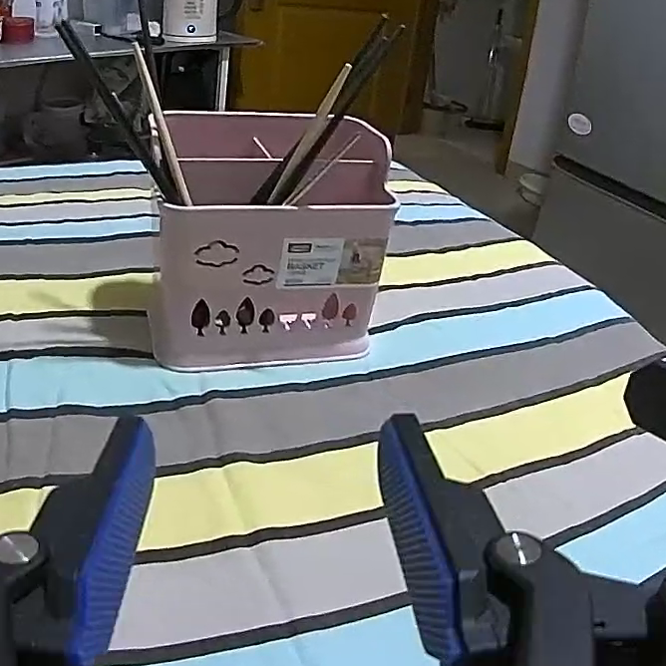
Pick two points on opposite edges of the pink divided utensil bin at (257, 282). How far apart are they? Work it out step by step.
Real span ≈ 13.8 cm
Opposite edges: (158, 234), (384, 255)
Span in the image = sqrt((384 - 158)^2 + (255 - 234)^2) = 227 px
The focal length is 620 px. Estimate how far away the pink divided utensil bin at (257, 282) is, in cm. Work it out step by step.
Distance = focal length * real span / span in the image = 620 * 13.8 / 227 = 37.7 cm
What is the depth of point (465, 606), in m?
0.070
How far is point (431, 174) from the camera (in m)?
2.998
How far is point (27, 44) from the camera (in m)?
1.403
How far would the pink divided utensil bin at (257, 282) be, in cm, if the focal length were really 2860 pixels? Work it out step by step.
Distance = focal length * real span / span in the image = 2860 * 13.8 / 227 = 173.9 cm
